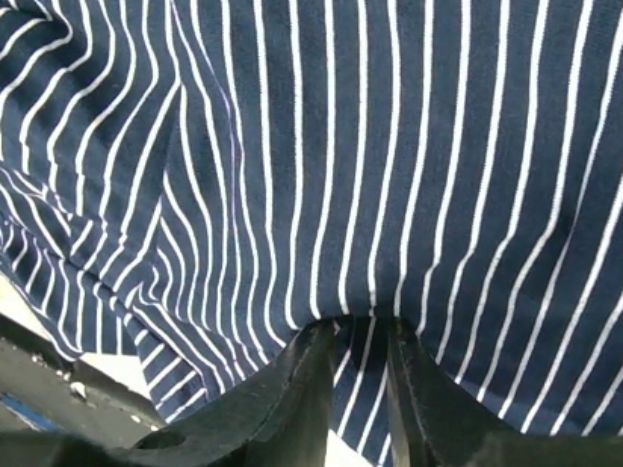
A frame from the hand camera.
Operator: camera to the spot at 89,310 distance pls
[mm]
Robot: 212 millimetres
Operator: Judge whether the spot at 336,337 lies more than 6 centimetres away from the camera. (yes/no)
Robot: Yes
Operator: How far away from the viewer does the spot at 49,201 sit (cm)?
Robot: 18.1 centimetres
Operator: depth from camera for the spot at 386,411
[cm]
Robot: 15.7 centimetres
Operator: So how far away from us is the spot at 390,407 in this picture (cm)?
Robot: 14.1 centimetres
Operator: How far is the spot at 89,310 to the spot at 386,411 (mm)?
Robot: 112 millimetres
